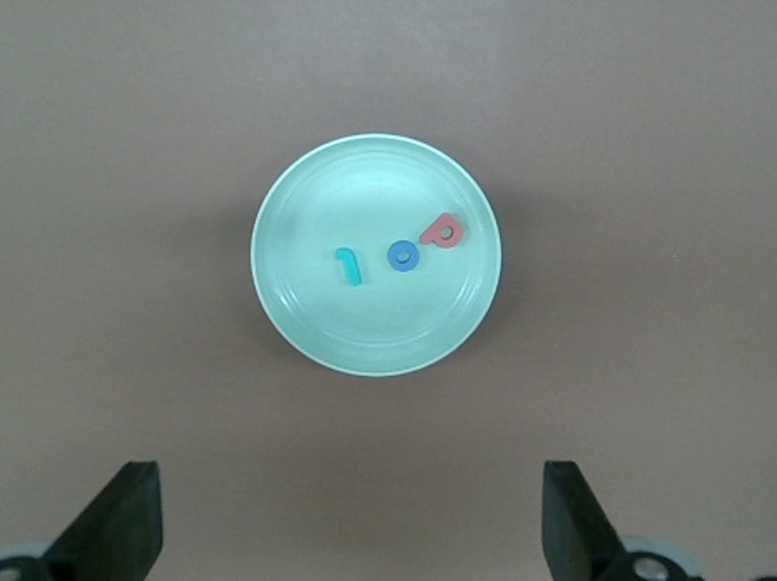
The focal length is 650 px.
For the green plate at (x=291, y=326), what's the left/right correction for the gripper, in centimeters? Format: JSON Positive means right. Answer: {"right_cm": -7}
